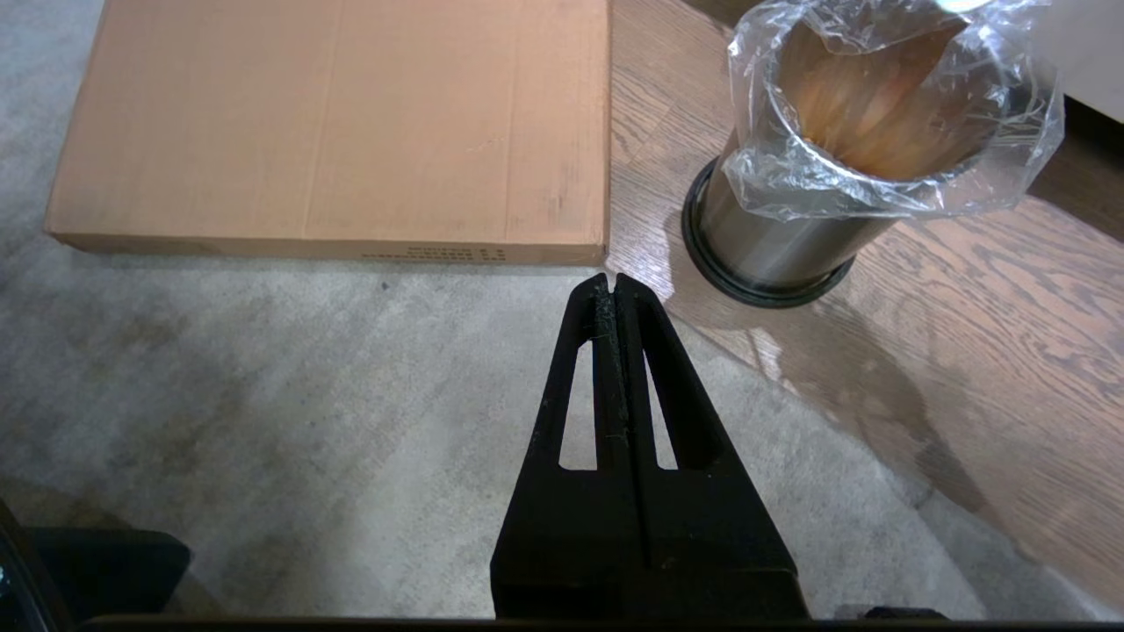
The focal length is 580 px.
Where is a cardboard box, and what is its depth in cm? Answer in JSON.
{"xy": [333, 123], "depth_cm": 74.1}
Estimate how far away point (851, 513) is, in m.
0.684
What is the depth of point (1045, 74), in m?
0.421
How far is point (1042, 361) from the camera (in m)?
0.723
